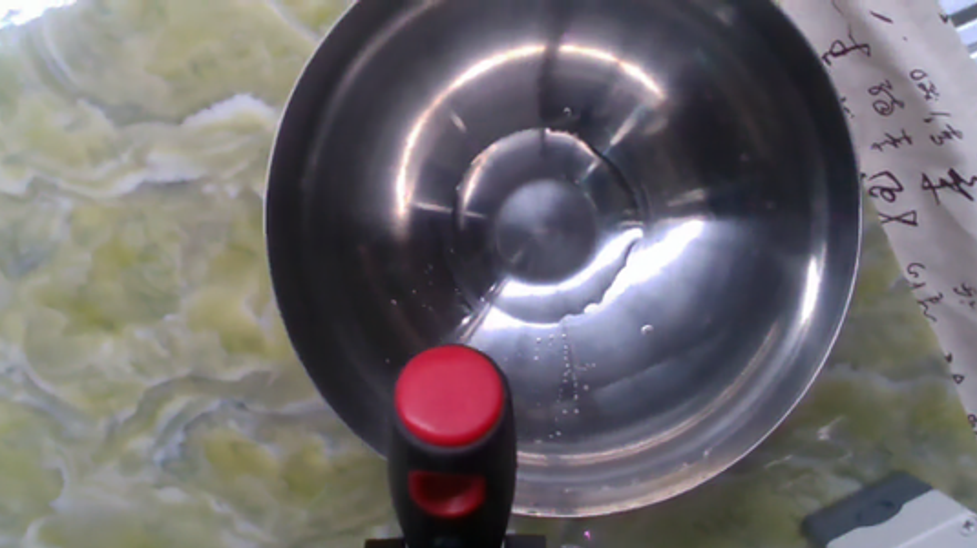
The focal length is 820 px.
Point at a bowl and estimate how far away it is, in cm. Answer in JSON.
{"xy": [563, 194], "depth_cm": 50.4}
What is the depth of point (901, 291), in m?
0.511
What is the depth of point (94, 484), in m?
0.545
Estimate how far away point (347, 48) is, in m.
0.393
